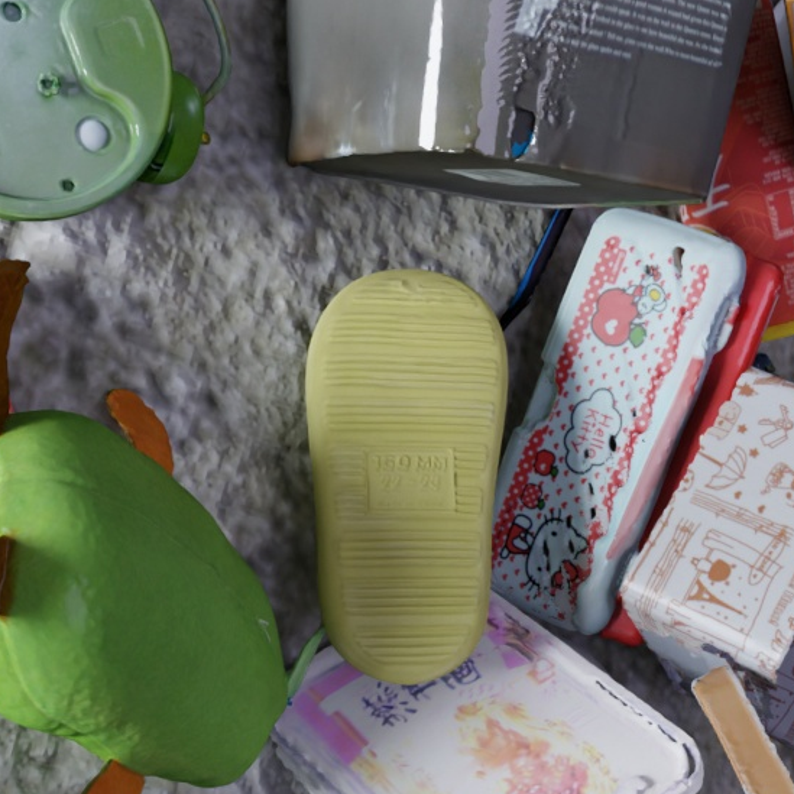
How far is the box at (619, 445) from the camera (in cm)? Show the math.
Endpoints: (688, 225), (528, 614)
Actual size: about 20.9 cm
Apparent size = sqrt((688 - 528)^2 + (614 - 225)^2) = 421 px
Focal length: about 1330 px
Distance from the camera = focal length * actual size / apparent size = 1330 * 20.9 / 421 = 66.0 cm
